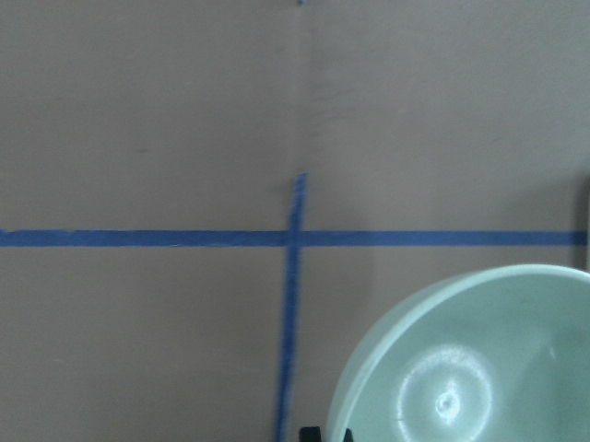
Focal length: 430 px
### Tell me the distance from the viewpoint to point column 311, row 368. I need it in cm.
About 29.3 cm.

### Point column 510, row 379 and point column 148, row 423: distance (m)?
0.215 m or so.

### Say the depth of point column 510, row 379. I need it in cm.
Roughly 21.3 cm from the viewpoint.

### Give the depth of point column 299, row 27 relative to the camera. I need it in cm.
28.6 cm, roughly.

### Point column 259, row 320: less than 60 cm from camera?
Yes.

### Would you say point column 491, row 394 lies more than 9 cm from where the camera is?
Yes.

